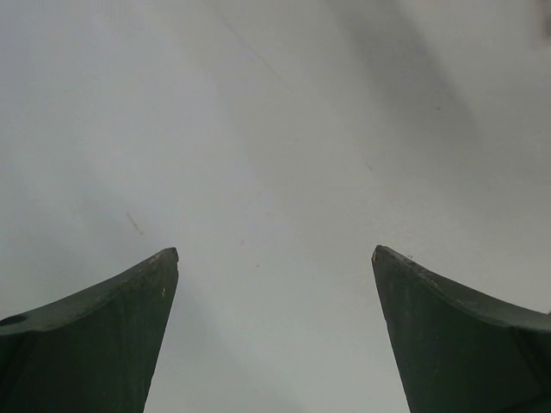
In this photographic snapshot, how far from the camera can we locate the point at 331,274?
0.323 metres

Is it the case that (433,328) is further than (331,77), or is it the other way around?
(331,77)

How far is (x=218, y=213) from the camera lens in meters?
0.317

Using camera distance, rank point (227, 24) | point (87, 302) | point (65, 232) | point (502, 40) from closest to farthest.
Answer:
point (87, 302)
point (65, 232)
point (227, 24)
point (502, 40)

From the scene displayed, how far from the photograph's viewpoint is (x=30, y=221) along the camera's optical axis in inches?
11.69

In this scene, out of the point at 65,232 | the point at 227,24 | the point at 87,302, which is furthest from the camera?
the point at 227,24

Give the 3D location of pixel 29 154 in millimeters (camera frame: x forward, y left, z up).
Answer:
(303, 233, 51)

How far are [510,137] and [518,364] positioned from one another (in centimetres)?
38.2

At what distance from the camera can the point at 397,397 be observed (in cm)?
31.9

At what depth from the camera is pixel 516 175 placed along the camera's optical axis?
35.7 centimetres

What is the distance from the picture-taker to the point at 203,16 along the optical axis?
1.099 ft

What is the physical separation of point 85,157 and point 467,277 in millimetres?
395

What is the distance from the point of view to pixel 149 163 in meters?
0.314

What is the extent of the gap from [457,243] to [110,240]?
0.343 metres

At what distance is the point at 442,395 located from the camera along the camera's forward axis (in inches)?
3.44

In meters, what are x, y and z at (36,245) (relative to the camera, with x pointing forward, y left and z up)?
(0.295, 0.221, -0.033)

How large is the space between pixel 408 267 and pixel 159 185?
25.9cm

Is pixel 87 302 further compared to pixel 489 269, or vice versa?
pixel 489 269

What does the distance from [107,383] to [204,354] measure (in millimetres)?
234

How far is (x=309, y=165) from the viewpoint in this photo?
33.2 centimetres

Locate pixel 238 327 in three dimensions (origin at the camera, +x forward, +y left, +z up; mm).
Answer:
(308, 39, -110)

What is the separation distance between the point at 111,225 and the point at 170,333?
4.46 inches

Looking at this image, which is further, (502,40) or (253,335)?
(502,40)
